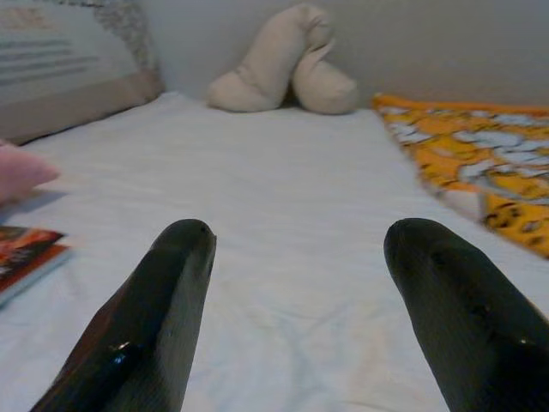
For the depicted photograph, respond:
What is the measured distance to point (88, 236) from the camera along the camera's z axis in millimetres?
414

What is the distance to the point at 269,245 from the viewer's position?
0.41 m

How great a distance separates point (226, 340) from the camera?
0.29 meters

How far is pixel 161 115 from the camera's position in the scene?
3.125 ft

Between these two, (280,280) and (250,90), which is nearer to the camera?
(280,280)

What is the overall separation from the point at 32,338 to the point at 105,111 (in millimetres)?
776

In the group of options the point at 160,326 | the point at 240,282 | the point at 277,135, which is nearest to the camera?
the point at 160,326

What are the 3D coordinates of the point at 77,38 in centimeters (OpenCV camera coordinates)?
(-48.5, -40.8, 85.2)

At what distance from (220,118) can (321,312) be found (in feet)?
2.37

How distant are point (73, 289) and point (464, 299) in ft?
1.17

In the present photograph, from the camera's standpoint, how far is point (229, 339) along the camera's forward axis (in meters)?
0.29

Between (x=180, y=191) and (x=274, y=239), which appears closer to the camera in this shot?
(x=274, y=239)

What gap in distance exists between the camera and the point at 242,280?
1.163ft

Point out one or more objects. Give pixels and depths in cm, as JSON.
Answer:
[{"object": "book", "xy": [21, 250], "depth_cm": 36.1}]

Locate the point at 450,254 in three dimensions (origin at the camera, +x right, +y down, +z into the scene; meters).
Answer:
(0.039, 0.011, 0.077)

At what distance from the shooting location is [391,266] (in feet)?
0.34

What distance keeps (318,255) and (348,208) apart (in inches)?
5.22

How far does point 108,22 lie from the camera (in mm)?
960
